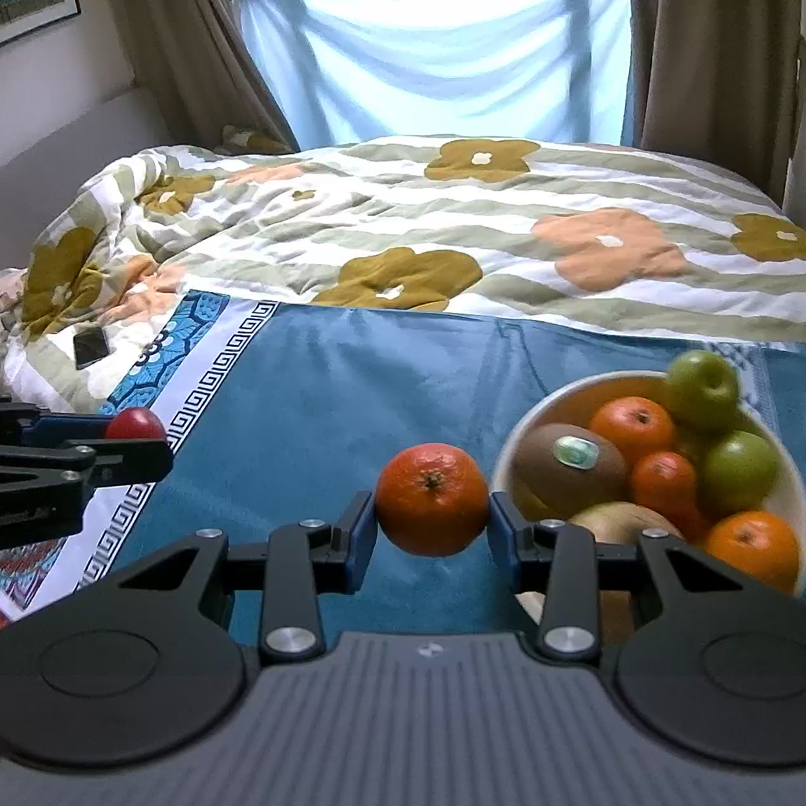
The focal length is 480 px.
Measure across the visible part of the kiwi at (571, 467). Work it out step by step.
Physical span ≈ 4.7 cm
Edges: (541, 501), (600, 437)
Span in the image = √((600 - 541)² + (501 - 437)²) = 87 px
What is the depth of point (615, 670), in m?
0.050
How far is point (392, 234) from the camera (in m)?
0.907
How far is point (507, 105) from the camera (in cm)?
132.9
